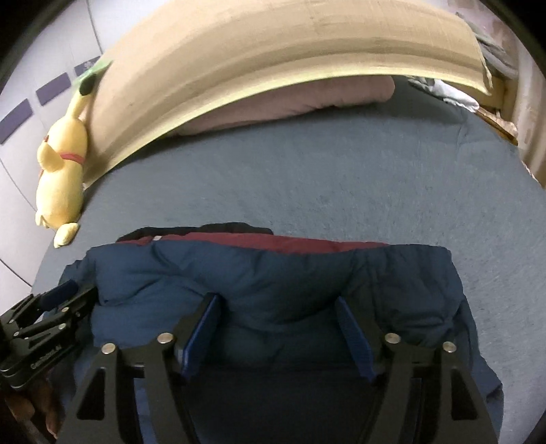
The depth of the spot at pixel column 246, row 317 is 11 centimeters.
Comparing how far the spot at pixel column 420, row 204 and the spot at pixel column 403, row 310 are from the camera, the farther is the spot at pixel column 420, row 204.
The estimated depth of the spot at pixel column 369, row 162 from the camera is 25 centimeters.
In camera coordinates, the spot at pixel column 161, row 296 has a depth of 12 centimeters.
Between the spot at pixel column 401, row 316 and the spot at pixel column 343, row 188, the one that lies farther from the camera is the spot at pixel column 343, row 188.
